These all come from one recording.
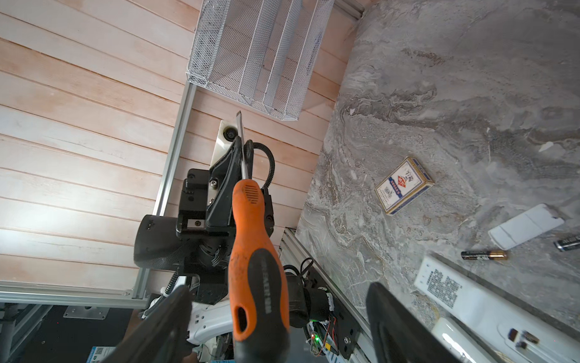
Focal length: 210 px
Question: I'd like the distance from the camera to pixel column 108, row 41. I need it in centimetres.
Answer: 50.1 cm.

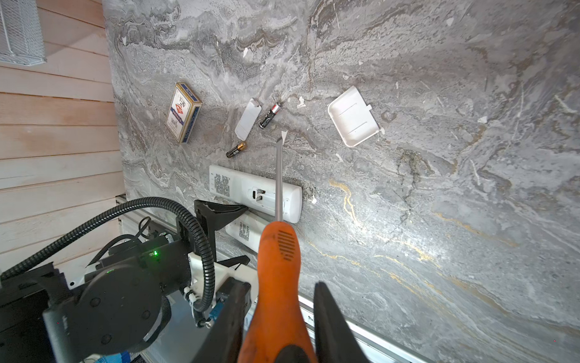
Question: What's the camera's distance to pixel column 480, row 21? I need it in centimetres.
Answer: 18.4 cm.

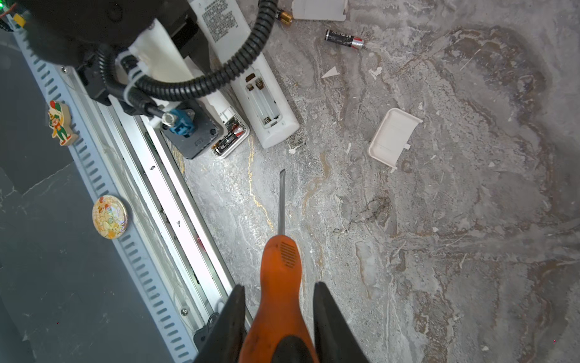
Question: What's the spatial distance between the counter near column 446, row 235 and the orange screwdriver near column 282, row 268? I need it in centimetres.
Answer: 24.1 cm.

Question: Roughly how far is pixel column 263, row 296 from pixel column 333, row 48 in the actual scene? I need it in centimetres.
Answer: 24.9 cm.

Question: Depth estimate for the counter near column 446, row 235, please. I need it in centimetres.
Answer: 25.4 cm.

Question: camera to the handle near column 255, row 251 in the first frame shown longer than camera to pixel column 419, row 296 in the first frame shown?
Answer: No.

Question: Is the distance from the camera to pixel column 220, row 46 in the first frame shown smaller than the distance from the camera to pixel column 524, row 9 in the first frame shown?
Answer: No.

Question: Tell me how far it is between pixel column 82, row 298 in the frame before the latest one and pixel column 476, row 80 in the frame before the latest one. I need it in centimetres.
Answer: 35.8 cm.

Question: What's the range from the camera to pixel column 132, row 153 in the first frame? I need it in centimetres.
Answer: 56.6 cm.

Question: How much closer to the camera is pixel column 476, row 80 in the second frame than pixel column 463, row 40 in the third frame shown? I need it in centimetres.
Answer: 3.9 cm.

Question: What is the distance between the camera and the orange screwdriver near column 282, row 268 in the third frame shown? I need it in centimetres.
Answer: 9.6 cm.

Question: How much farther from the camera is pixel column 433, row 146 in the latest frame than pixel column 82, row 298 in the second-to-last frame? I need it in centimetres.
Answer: 9.6 cm.

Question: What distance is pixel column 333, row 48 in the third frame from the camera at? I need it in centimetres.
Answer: 24.2 cm.

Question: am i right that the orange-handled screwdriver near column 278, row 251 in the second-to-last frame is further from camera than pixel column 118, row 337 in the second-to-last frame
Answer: No.

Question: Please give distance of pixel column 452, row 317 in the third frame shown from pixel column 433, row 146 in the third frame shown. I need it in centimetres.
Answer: 18.8 cm.

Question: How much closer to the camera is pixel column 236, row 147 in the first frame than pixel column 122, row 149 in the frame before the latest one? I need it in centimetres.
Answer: 38.5 cm.

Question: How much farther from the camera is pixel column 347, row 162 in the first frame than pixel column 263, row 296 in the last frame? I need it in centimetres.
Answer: 48.2 cm.

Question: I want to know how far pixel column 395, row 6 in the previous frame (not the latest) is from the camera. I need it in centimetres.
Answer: 20.9 cm.

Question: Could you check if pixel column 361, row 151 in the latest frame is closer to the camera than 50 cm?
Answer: Yes.

